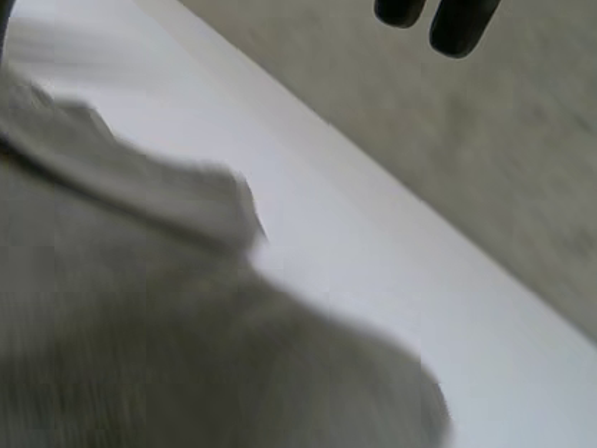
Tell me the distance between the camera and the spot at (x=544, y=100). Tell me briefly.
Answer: Around 61.3 cm.
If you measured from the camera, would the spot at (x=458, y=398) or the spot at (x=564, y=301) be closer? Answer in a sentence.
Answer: Pretty sure it's the spot at (x=458, y=398).
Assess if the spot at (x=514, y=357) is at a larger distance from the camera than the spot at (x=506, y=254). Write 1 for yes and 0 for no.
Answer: 0
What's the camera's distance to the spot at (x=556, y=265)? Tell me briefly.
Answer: Roughly 62.7 cm from the viewpoint.
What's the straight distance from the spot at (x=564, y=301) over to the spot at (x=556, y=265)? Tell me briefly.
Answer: roughly 3.7 cm
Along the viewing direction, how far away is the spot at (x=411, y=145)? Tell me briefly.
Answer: About 69.2 cm from the camera.
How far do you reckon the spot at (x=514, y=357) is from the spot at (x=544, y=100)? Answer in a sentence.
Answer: They're about 27.2 cm apart.
